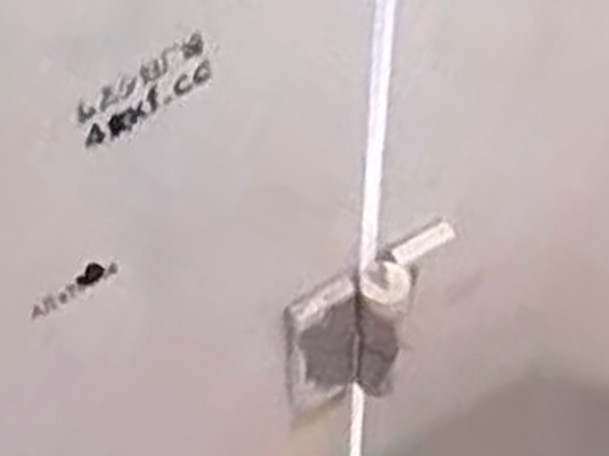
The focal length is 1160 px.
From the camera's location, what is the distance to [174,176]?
0.343 metres

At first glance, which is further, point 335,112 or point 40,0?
point 335,112

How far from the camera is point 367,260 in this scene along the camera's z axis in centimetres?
44.8

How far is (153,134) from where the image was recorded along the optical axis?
1.062 ft

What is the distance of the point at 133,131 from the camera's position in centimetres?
31.6

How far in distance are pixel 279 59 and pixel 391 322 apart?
0.495ft

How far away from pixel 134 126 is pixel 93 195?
0.077ft

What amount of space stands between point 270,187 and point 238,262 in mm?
32

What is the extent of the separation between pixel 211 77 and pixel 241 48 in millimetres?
12

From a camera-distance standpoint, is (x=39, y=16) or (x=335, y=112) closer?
(x=39, y=16)

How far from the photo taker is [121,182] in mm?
329

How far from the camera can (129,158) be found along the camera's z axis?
32.3 centimetres

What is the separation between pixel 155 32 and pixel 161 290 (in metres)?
0.109

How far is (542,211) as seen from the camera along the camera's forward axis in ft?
1.637

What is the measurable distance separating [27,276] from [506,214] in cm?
22.9

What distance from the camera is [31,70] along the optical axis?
0.910 ft

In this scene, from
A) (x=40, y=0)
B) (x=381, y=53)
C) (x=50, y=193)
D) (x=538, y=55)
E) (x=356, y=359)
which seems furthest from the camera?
(x=356, y=359)

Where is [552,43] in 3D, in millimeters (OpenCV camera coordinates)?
(88, -65, 418)

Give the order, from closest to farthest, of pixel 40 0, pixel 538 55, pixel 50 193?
pixel 40 0 → pixel 50 193 → pixel 538 55

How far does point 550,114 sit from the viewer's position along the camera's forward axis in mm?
449

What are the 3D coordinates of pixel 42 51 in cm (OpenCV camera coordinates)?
(-6.3, -4.2, 27.5)

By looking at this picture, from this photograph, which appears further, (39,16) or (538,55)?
(538,55)

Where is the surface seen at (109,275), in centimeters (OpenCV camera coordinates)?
(-6.0, 1.5, 35.6)
